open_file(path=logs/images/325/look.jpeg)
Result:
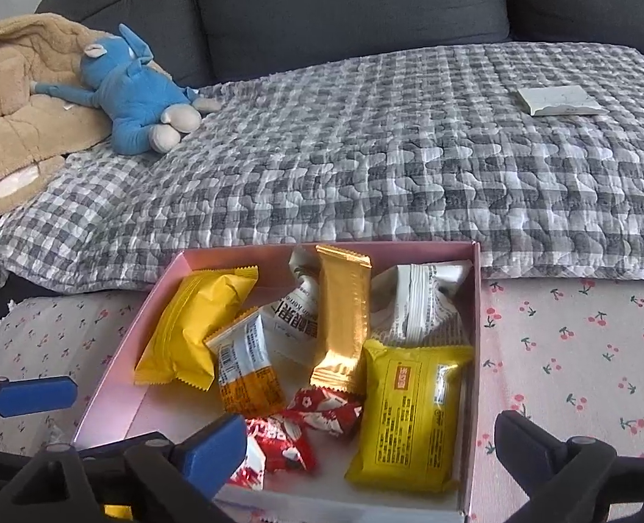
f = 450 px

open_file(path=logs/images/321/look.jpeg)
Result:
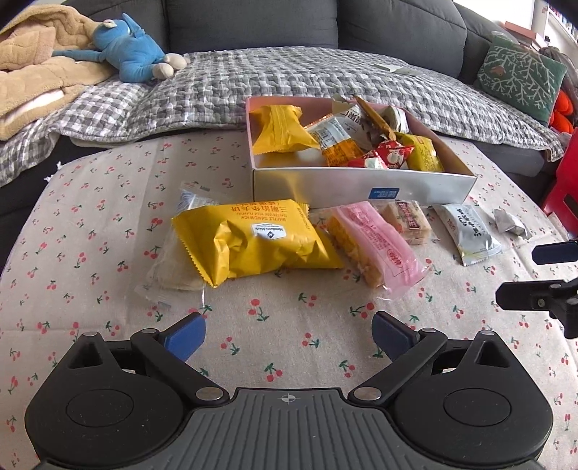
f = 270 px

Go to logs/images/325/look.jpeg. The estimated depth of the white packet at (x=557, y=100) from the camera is 40 cm.
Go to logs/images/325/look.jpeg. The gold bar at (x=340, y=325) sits 27 cm from the camera.
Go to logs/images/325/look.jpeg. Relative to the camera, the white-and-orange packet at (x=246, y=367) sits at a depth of 29 cm.
